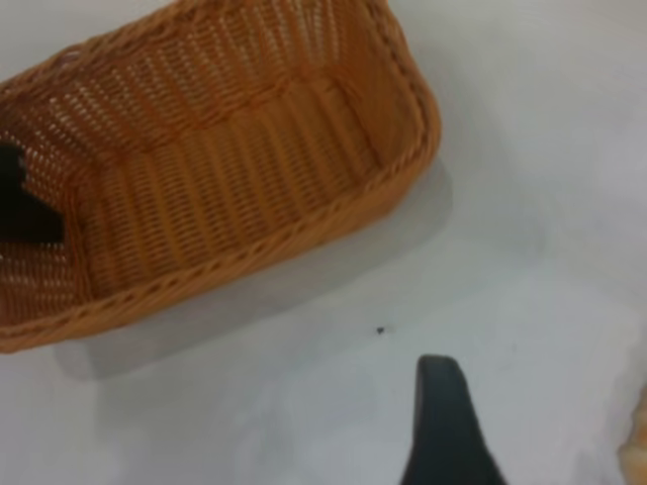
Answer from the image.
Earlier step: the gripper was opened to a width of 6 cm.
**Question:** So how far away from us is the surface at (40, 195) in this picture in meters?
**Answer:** approximately 0.425 m

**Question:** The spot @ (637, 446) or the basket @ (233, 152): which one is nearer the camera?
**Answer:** the spot @ (637, 446)

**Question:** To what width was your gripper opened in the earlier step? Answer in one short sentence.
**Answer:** The gripper was opened to a width of 6 cm.

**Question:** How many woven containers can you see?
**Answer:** Just one

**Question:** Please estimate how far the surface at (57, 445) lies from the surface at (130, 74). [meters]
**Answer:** approximately 0.242 m

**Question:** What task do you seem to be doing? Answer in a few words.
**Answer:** Probably moving items into or out of a basket

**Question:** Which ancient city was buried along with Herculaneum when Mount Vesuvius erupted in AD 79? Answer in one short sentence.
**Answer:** Pompeii was buried by the eruption of Mount Vesuvius.

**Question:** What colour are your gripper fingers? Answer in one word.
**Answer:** Black

